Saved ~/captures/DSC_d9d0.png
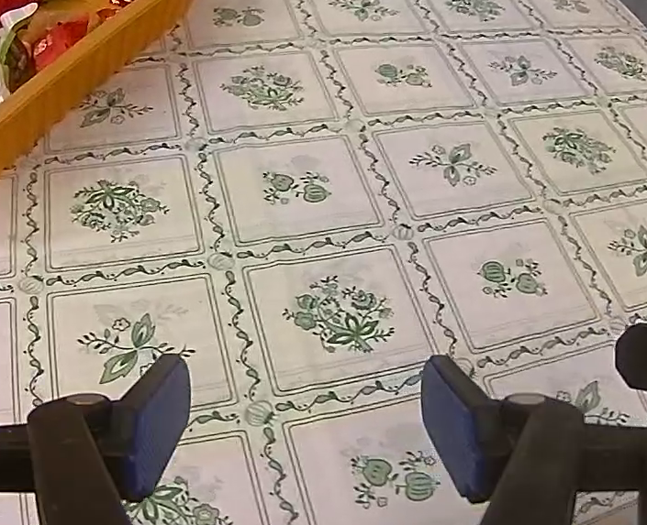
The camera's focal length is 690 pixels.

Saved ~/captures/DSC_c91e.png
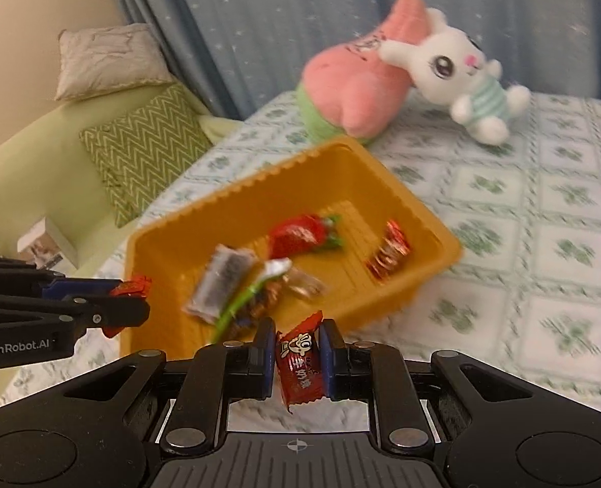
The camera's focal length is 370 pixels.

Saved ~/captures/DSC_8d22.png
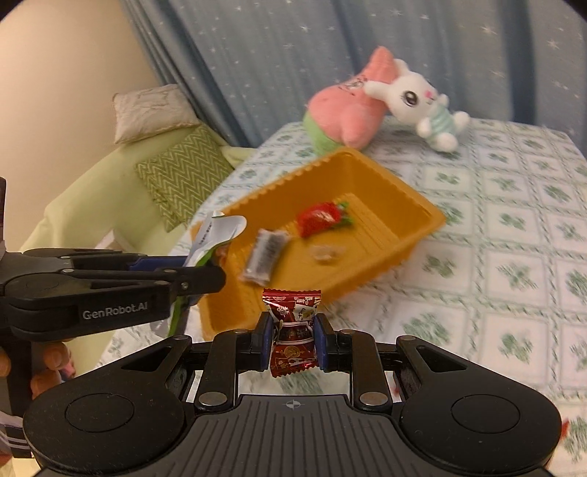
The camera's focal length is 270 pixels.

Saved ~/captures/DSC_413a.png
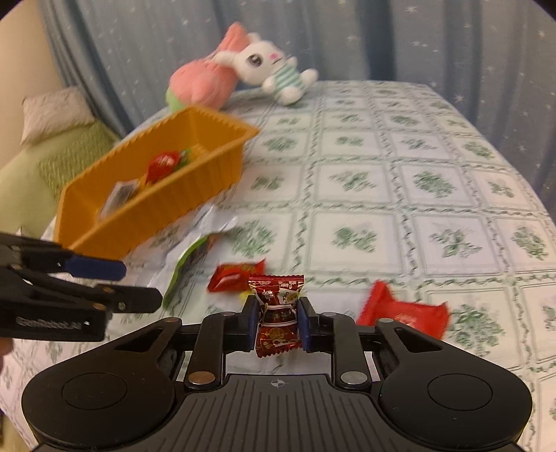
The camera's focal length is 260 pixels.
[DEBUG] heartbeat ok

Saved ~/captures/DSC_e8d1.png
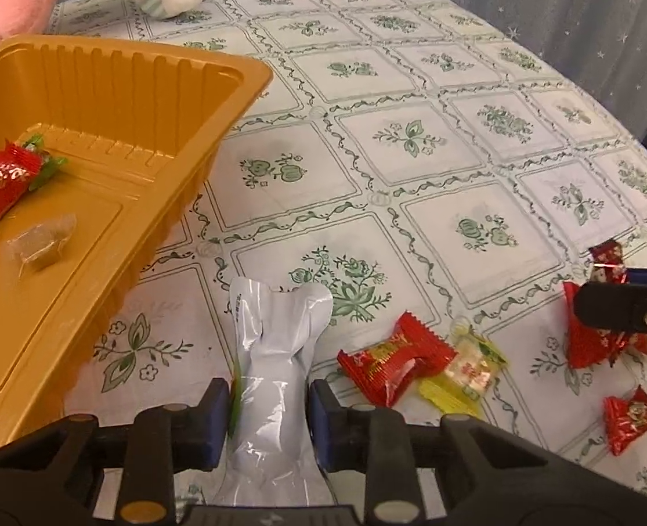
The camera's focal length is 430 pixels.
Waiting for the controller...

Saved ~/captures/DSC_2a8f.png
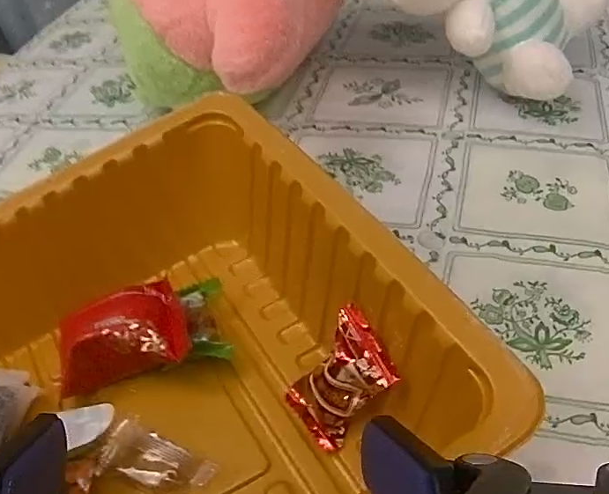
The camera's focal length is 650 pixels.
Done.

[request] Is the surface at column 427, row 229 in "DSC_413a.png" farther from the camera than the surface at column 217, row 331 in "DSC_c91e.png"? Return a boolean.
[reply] false
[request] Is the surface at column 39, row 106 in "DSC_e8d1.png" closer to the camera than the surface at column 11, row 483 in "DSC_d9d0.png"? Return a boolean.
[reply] false
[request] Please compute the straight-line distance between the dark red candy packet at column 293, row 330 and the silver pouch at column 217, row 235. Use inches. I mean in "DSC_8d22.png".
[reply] 4.0
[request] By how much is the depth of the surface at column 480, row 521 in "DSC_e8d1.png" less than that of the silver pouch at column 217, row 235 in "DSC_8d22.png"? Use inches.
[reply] 5.7
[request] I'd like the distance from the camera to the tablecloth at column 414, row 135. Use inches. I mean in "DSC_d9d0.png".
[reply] 16.9
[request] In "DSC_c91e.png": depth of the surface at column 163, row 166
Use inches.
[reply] 47.0
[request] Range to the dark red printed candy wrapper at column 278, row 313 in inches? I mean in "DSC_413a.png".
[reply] 5.2
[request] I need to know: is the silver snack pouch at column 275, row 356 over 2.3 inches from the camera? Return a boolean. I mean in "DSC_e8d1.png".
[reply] true
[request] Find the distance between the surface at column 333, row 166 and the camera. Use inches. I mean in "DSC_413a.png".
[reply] 12.0
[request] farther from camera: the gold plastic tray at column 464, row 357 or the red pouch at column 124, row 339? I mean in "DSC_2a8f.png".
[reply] red pouch
